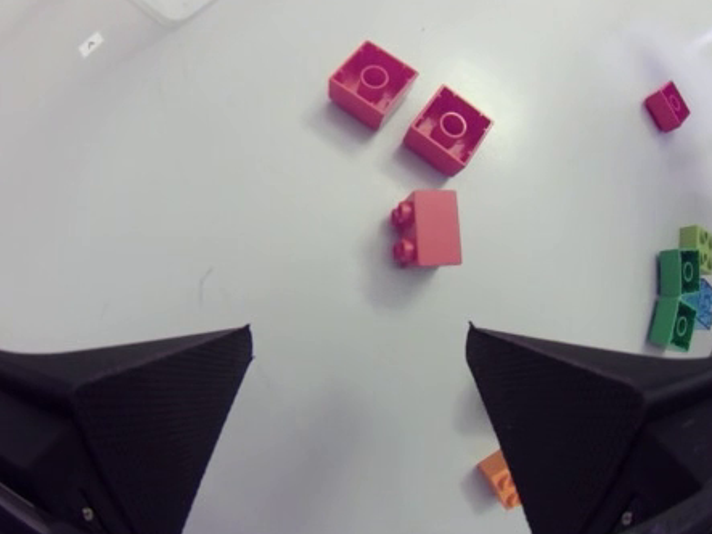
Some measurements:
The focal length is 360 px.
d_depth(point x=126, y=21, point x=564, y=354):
101 mm
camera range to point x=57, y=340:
158 mm
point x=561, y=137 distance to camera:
187 mm
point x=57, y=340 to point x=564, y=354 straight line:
239 mm
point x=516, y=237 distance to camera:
182 mm
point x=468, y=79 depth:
182 mm
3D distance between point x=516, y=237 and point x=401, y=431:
119 mm
